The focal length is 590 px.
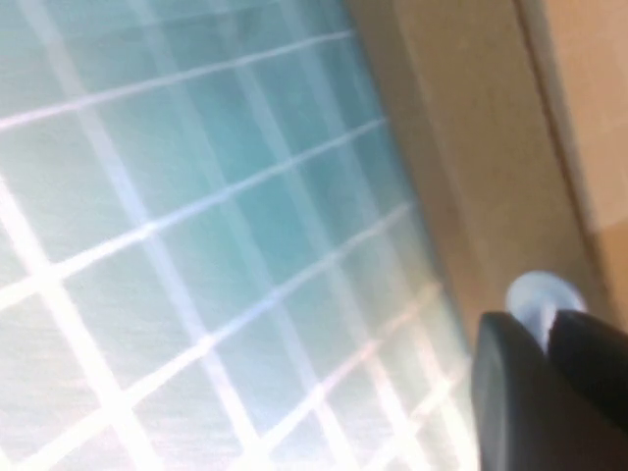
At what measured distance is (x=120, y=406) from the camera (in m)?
0.209

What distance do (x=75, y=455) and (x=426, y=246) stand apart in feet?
0.708

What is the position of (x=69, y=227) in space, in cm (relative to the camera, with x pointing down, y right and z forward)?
(-0.5, -8.2, 20.7)

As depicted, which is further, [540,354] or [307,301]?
[307,301]

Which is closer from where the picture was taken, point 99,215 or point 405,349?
point 99,215

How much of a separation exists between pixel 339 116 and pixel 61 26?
14.2cm

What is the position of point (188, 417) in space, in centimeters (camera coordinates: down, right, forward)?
(6.6, -4.4, 22.5)

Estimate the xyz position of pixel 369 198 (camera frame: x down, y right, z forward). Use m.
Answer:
(-0.023, 0.034, 0.316)

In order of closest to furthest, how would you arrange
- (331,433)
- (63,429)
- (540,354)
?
1. (540,354)
2. (63,429)
3. (331,433)

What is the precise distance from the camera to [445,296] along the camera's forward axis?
0.346 meters

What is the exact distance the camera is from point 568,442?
0.230 ft

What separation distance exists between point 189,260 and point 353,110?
0.135 meters

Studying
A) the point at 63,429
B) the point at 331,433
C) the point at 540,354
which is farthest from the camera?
the point at 331,433

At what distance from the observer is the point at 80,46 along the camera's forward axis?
0.726ft

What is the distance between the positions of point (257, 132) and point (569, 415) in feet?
0.709

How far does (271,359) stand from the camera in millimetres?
255

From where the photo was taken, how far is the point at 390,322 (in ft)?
1.021

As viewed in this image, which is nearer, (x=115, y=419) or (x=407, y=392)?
(x=115, y=419)

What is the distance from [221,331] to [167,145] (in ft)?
0.256

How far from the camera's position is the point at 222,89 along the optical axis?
0.861ft

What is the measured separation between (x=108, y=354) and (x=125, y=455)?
0.035m

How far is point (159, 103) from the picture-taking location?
0.786 feet

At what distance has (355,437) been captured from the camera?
0.921 ft
